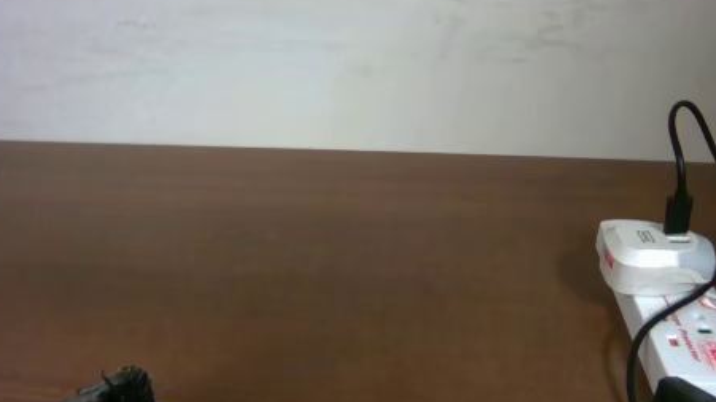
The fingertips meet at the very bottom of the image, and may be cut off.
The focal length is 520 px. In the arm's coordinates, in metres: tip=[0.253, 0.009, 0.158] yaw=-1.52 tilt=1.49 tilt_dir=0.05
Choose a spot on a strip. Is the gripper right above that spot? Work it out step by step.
Strip: pixel (710, 351)
Where the gripper would land: below the picture
Offset right in the picture ≈ 0.178 m
Offset up in the picture ≈ 0.160 m
Picture right, in the arm's axes = (cos(yaw), sin(yaw)) = (cos(-1.52), sin(-1.52)) = (0.051, -0.999)
Picture up, in the arm's axes = (-sin(yaw), cos(yaw)) = (0.999, 0.051)
Move = offset right × picture right + offset up × picture up = 0.178 × (0.051, -0.999) + 0.160 × (0.999, 0.051) = (0.169, -0.170) m
Goal = tip + move = (0.253, 0.009) + (0.169, -0.170) = (0.422, -0.161) m
Distance to move = √(0.169² + (-0.170)²) = 0.240 m
Lined up (within 0.02 m)? 0.240 ≥ 0.02, so no
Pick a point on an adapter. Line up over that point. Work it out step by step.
Adapter: pixel (657, 250)
Where the gripper would land: below the picture
Offset right in the picture ≈ 0.164 m
Offset up in the picture ≈ 0.220 m
Picture right, in the arm's axes = (cos(yaw), sin(yaw)) = (cos(-1.52), sin(-1.52)) = (0.051, -0.999)
Picture up, in the arm's axes = (-sin(yaw), cos(yaw)) = (0.999, 0.051)
Move = offset right × picture right + offset up × picture up = 0.164 × (0.051, -0.999) + 0.220 × (0.999, 0.051) = (0.228, -0.153) m
Goal = tip + move = (0.253, 0.009) + (0.228, -0.153) = (0.481, -0.144) m
Distance to move = √(0.228² + (-0.153)²) = 0.275 m
Already lined up (within 0.02 m)? 0.275 ≥ 0.02, so no
